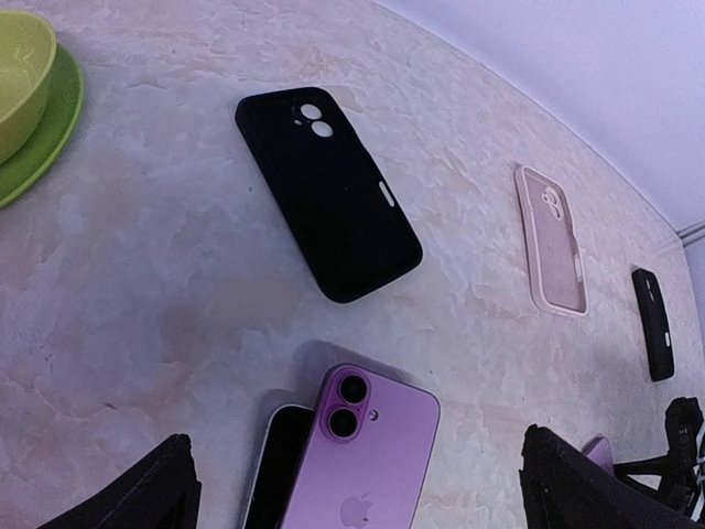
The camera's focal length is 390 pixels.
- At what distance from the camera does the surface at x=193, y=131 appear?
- 22.3 centimetres
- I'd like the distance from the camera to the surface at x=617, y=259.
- 41.8 centimetres
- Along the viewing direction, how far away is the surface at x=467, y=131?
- 35.2 centimetres
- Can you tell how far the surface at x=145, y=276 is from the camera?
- 18.2 centimetres
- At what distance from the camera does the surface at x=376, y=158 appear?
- 28.2 centimetres
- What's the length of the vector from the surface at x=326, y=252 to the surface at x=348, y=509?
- 14.3 centimetres
